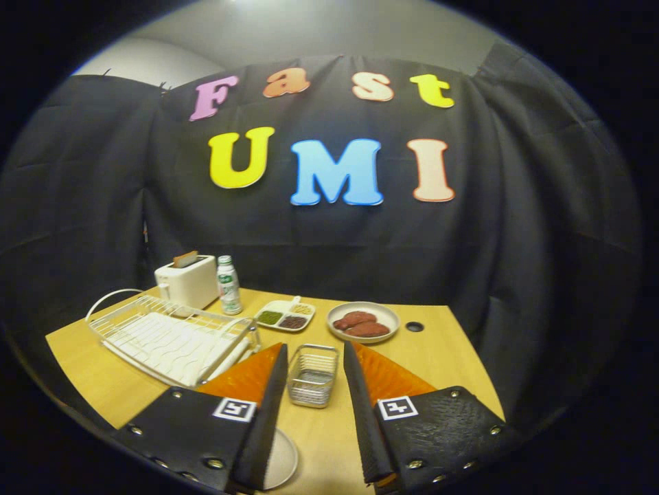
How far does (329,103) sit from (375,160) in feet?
1.19

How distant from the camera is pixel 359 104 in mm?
766

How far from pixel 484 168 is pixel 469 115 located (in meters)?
0.30

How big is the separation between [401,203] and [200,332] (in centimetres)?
82.8

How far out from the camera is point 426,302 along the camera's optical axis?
2.827 feet

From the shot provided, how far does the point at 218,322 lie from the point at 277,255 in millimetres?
420

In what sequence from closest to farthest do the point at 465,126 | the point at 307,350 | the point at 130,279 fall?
the point at 307,350, the point at 465,126, the point at 130,279

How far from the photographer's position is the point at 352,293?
2.945 feet

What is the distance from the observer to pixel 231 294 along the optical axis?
607 mm

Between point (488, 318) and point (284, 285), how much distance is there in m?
0.88

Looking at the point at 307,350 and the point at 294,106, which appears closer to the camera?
the point at 307,350

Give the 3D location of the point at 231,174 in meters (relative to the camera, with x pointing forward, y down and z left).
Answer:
(0.853, -0.360, 0.413)

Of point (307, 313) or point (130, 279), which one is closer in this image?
point (307, 313)

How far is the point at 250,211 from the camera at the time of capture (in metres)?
0.88

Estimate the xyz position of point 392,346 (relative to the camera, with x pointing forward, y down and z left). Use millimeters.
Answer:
(487, 277, -159)

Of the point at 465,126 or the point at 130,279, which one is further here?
the point at 130,279

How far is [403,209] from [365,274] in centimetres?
32.9

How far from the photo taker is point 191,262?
63.2 cm

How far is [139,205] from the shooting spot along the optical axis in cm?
81.0

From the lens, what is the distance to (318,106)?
78.1 centimetres

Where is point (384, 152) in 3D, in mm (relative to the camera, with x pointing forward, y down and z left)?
(795, -429, -220)

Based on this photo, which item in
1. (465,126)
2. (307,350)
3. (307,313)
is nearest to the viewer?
(307,350)

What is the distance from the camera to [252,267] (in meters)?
0.92
